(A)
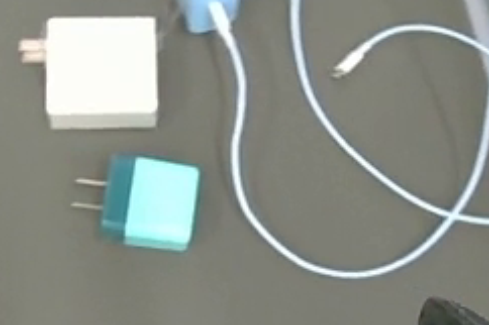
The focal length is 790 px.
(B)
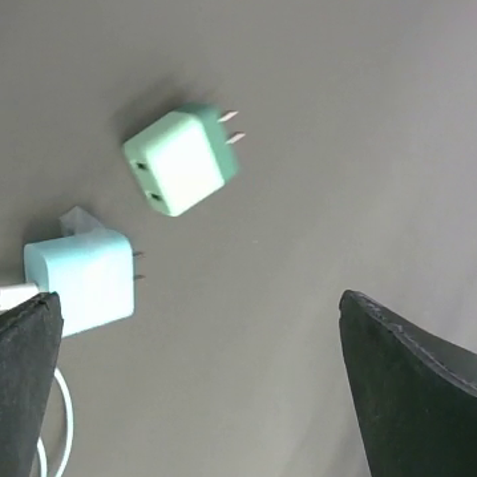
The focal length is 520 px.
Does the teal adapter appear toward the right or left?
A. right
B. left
B
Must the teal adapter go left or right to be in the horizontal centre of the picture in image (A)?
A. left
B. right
B
